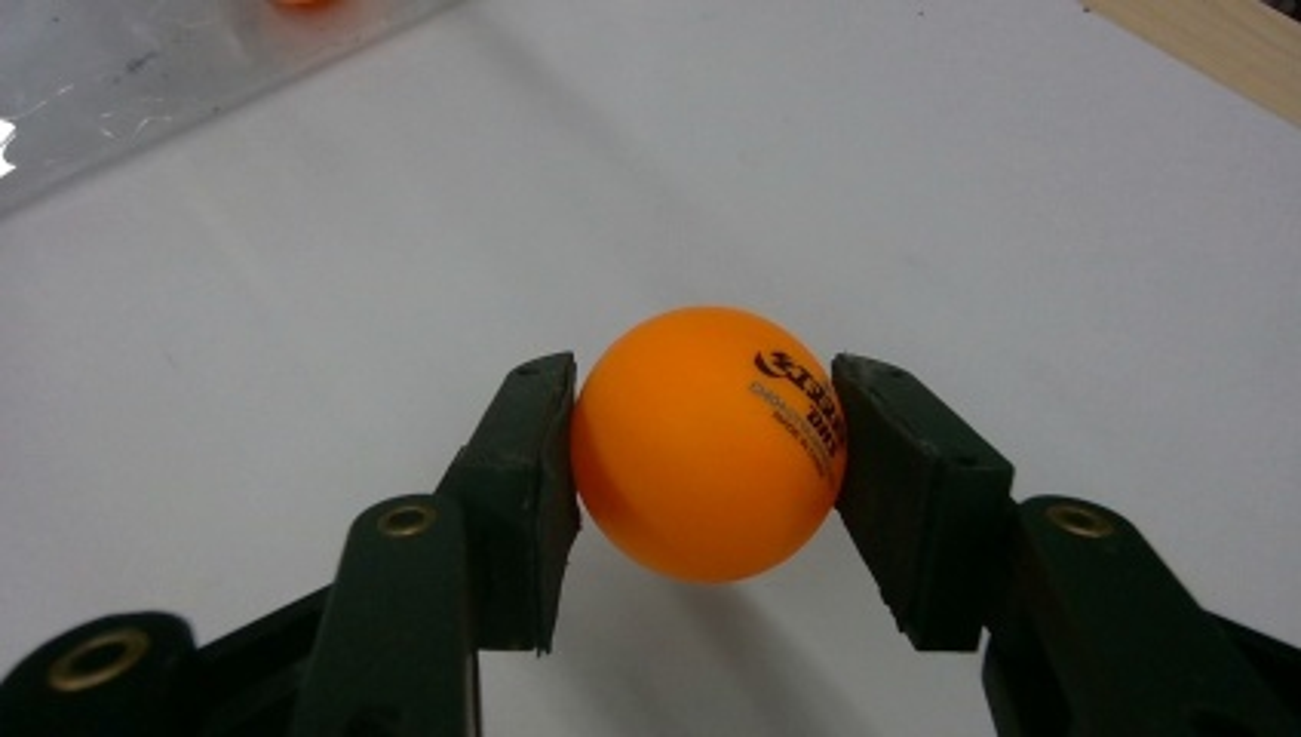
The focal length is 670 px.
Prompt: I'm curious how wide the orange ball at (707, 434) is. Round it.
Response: About 3cm

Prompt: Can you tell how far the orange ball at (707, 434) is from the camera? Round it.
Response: About 7cm

